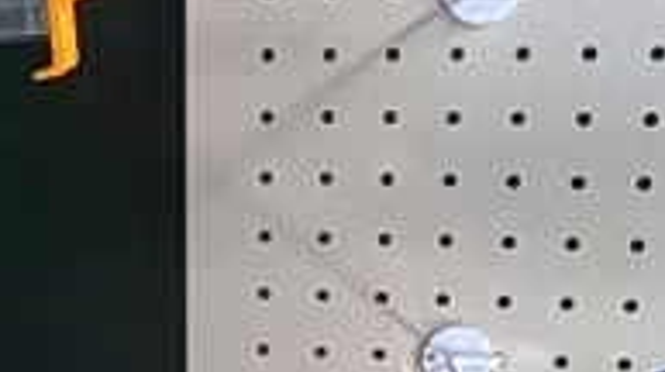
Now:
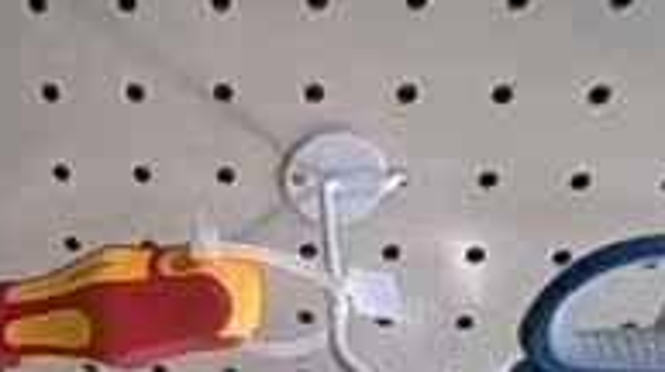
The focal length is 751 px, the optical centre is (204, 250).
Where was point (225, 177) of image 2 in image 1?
[379, 355]
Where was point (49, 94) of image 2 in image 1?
[263, 294]
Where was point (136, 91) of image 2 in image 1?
[323, 294]
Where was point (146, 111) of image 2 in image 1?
[328, 308]
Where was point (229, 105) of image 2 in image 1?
[385, 305]
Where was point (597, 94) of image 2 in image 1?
[629, 305]
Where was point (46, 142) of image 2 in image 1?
[255, 327]
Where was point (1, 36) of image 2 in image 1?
[238, 255]
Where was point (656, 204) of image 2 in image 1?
out of view
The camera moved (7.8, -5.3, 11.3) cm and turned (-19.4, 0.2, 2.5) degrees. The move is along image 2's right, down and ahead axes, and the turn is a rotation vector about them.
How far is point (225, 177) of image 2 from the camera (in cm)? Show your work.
In image 1: (379, 355)
Lens distortion: small
With the camera's turn undone = (379, 355) rotated by (19.4, -0.2, -2.5) degrees = (377, 90)
Disparity in x = 377 − 225 = 152 px
Pixels from centre = 377 − 204 = 173 px
Depth = (focal length × move right − pixels from centre × move ahead) ÷ disparity = (751 × 7.8 − 173 × 11.3) ÷ 152 = (5857.8 − 1954.9) ÷ 152 = 3902.9 ÷ 152 = 25.7 cm
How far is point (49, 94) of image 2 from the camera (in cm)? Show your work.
In image 1: (263, 294)
Lens distortion: small
With the camera's turn undone = (263, 294) rotated by (19.4, -0.2, -2.5) degrees = (259, 31)
Disparity in x = 259 − 49 = 210 px
Pixels from centre = 259 − 204 = 55 px
Depth = (focal length × move right − pixels from centre × move ahead) ÷ disparity = (751 × 7.8 − 55 × 11.3) ÷ 210 = (5857.8 − 621.5) ÷ 210 = 5236.3 ÷ 210 = 24.9 cm
